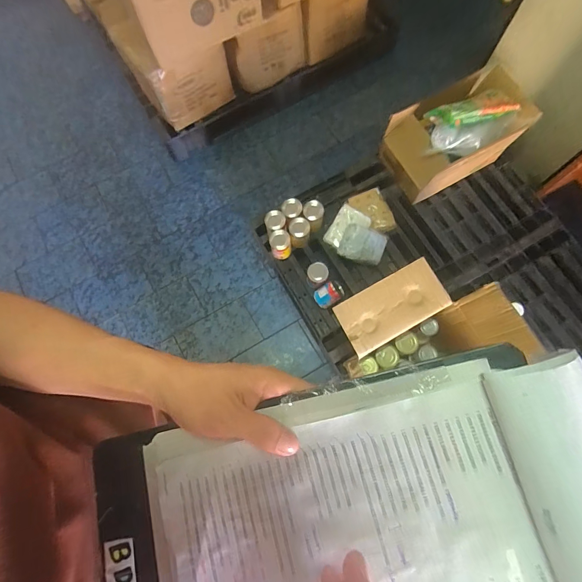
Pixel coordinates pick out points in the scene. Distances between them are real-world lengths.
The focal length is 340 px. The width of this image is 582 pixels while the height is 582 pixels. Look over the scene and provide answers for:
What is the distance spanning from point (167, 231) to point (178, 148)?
38.2 cm

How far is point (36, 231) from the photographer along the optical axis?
1564 millimetres

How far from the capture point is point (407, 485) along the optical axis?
0.767ft

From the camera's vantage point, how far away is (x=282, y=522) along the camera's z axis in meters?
0.249

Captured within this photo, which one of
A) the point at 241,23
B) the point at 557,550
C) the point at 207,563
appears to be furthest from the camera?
the point at 241,23

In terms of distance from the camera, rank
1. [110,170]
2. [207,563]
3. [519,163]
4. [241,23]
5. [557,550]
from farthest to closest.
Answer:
[110,170] → [519,163] → [241,23] → [207,563] → [557,550]

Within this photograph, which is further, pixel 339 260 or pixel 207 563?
pixel 339 260

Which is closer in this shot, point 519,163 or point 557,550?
point 557,550

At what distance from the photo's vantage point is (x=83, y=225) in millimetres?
1558

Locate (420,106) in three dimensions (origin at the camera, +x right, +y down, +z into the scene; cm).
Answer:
(46.6, -66.4, 123.1)

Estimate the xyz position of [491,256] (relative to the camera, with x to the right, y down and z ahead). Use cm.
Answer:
(73.7, -12.8, 125.8)

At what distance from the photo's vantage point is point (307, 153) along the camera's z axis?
1.581m

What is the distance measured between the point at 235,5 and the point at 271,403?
4.433 feet

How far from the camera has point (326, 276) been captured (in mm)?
1203

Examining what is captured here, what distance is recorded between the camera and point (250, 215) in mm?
1539

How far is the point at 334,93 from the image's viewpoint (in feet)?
5.492

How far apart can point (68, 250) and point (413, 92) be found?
5.938ft

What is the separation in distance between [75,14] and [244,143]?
1.155 m

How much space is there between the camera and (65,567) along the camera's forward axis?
25.9 centimetres

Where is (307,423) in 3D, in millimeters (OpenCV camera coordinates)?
(12, 99, 256)

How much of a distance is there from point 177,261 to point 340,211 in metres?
0.732

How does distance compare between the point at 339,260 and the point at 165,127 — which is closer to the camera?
the point at 339,260

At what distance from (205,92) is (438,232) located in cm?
109.4
